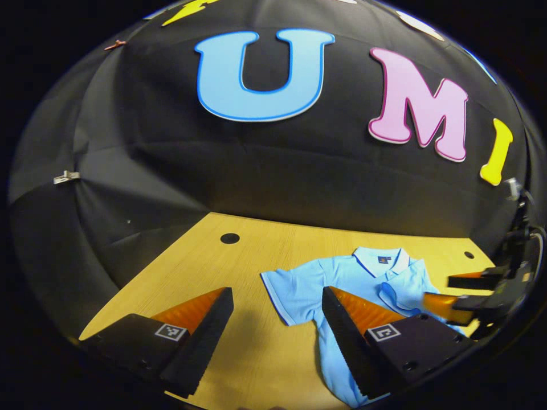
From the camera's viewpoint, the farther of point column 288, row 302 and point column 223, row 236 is point column 223, row 236.
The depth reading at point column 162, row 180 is 49.5 centimetres.
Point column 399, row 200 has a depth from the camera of 41.5 centimetres.
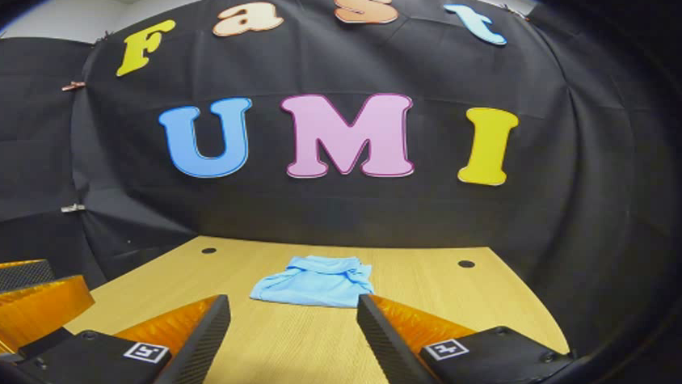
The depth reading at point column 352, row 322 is 49.9 centimetres.
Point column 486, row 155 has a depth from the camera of 71.6 centimetres.
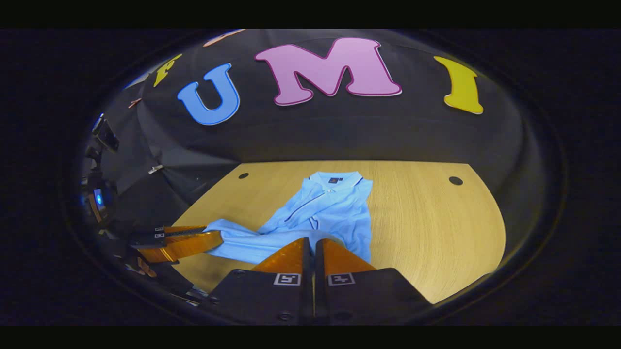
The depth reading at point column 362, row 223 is 35.3 centimetres.
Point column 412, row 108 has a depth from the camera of 35.4 centimetres.
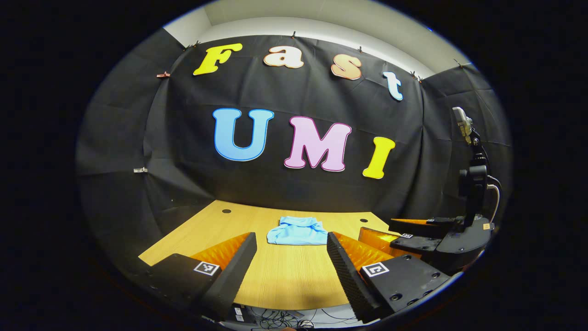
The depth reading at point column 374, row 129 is 79.1 centimetres.
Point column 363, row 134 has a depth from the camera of 79.5 centimetres.
